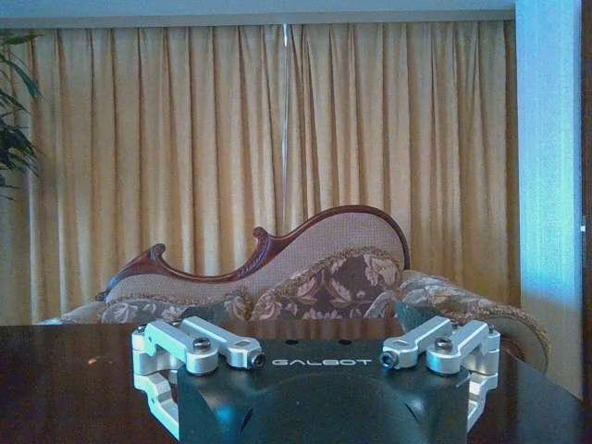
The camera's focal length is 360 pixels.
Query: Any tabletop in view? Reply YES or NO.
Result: YES.
